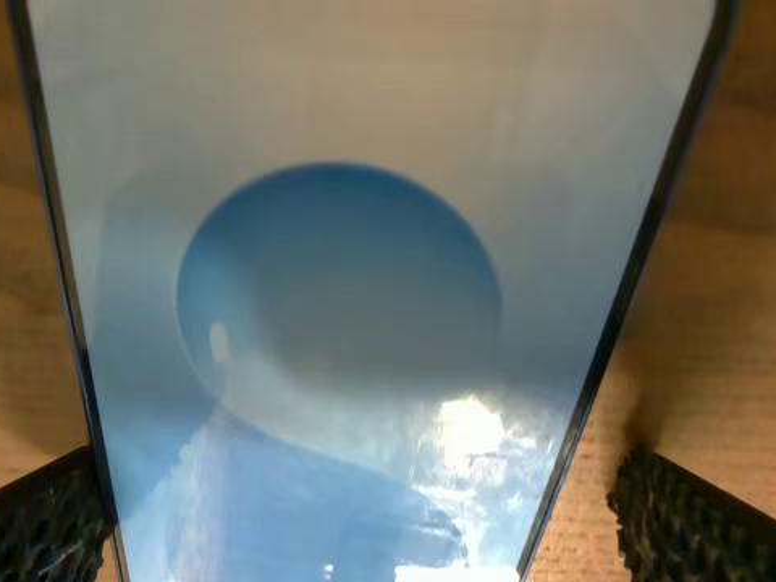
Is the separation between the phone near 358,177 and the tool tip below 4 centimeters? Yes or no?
no

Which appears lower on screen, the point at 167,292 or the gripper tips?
the gripper tips

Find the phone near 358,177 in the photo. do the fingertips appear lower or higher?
lower

